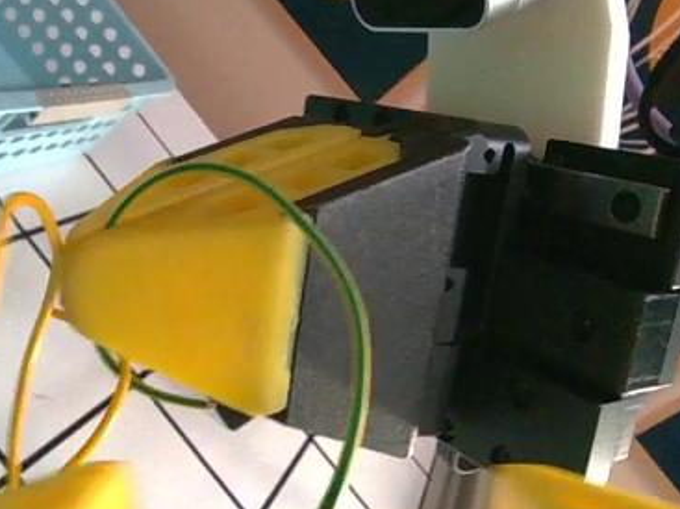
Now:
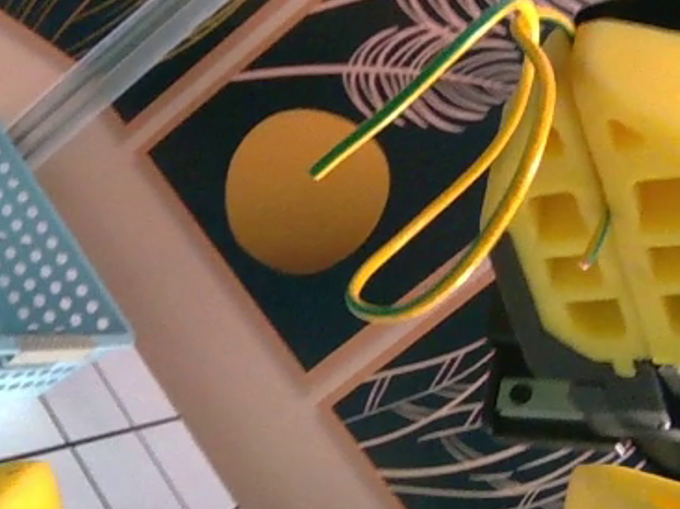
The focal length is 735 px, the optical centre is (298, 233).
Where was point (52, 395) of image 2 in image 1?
[97, 151]
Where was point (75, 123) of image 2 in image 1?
out of view
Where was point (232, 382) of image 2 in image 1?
hidden
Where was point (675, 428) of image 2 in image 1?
moved
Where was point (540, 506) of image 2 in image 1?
hidden
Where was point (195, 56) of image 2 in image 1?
out of view
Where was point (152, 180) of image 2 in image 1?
out of view
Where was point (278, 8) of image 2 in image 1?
out of view
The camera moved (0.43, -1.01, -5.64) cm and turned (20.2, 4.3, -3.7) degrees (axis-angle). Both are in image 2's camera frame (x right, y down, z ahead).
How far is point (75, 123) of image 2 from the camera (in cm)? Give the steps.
In image 1: out of view, so can't triangulate
Depth by eye ≈ 84.6 cm
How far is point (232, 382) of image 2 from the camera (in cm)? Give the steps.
In image 1: hidden, so can't triangulate
Depth by eye ≈ 76.6 cm
